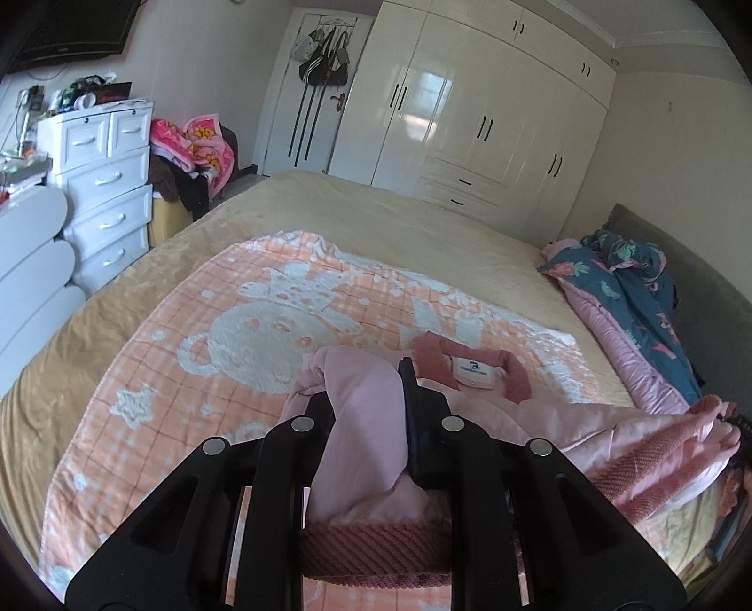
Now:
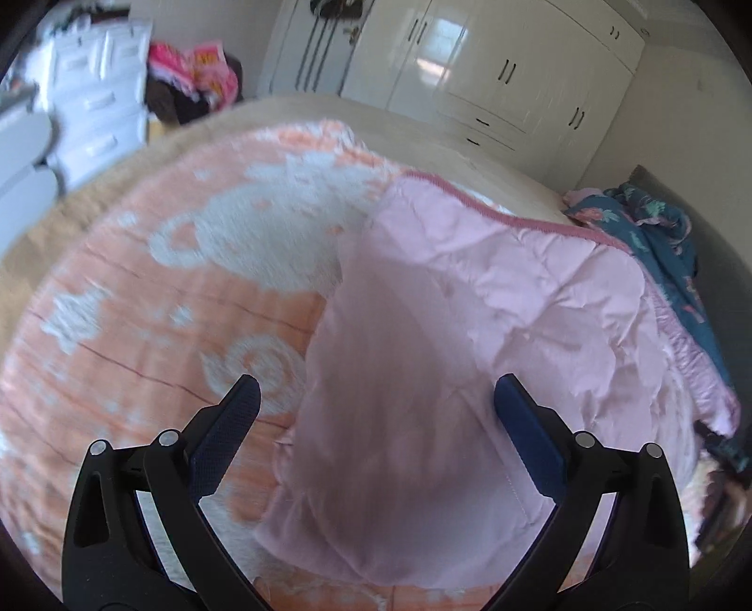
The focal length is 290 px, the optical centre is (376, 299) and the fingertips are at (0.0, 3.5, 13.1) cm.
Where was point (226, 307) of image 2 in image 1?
[233, 404]
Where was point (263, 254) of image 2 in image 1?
[254, 365]
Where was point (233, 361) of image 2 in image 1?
[239, 437]
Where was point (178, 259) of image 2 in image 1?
[199, 369]
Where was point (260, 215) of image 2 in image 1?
[251, 334]
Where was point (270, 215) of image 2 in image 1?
[259, 333]
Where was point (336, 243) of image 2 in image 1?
[305, 353]
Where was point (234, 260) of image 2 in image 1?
[236, 370]
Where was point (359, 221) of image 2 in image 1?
[324, 331]
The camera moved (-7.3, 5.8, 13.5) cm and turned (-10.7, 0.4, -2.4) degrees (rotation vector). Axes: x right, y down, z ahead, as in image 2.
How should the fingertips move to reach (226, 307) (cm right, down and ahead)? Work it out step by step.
In image 1: (233, 404)
Lens distortion: too large to triangulate
Depth by eye ≈ 20.5 cm
Right of the camera ≈ -11.7 cm
Down from the camera ≈ 0.6 cm
From the fingertips = (right, down, depth) − fingertips = (-11.7, 0.6, 20.5) − (0.0, 3.5, 13.1) = (-11.7, -2.9, 7.4) cm
Between the fingers? no
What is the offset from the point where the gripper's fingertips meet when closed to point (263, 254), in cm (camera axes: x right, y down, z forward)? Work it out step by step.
In image 1: (254, 365)
Lens distortion: too large to triangulate
Depth by eye ≈ 25.9 cm
Right of the camera ≈ -10.7 cm
Down from the camera ≈ -4.3 cm
From the fingertips = (right, down, depth) − fingertips = (-10.7, -4.3, 25.9) − (0.0, 3.5, 13.1) = (-10.7, -7.8, 12.8) cm
Between the fingers? no
